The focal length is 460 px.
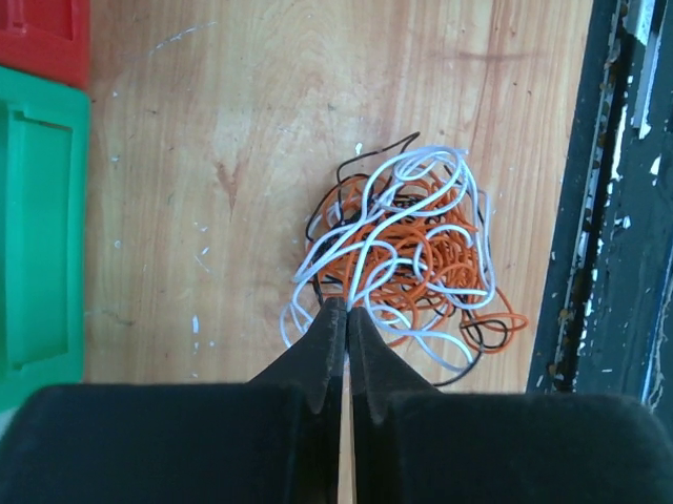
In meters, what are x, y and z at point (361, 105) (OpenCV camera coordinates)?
(0.013, -0.078, 0.243)

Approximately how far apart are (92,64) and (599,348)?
0.347 m

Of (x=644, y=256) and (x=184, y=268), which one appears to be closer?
(x=184, y=268)

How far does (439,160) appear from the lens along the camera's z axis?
0.205 m

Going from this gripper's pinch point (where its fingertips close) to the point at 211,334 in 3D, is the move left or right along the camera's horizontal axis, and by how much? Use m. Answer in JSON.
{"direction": "left", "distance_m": 0.068}

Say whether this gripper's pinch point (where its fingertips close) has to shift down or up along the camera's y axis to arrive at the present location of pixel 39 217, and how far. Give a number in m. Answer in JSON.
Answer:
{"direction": "up", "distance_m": 0.033}

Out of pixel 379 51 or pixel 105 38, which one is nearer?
pixel 105 38

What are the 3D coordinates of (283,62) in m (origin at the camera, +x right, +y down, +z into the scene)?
(-0.027, -0.095, 0.230)

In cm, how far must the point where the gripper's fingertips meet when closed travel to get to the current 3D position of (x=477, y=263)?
6.7

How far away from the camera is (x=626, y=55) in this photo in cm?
29.1

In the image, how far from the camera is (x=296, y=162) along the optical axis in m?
0.237

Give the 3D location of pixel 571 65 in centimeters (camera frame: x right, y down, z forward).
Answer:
(14.5, -11.5, 27.5)

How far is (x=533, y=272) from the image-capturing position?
0.285m

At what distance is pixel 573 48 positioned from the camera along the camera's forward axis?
0.899ft

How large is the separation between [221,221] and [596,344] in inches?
10.40

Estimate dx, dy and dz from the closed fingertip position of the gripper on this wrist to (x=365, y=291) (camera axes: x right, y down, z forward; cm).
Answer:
(0.7, -0.5, 2.2)

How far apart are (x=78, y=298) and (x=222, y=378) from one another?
8.4 cm

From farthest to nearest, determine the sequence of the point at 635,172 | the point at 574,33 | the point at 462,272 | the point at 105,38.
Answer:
the point at 635,172, the point at 574,33, the point at 105,38, the point at 462,272

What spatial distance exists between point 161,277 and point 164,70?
99 millimetres

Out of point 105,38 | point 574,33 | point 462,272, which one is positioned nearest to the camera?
point 462,272

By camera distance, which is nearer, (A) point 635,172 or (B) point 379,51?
(B) point 379,51

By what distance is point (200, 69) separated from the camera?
22.0cm

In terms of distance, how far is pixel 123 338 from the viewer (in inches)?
8.86

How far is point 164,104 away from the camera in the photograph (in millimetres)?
218

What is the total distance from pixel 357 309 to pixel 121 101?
0.516 feet

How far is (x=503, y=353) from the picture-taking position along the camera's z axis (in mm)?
286

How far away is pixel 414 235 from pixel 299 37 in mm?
125
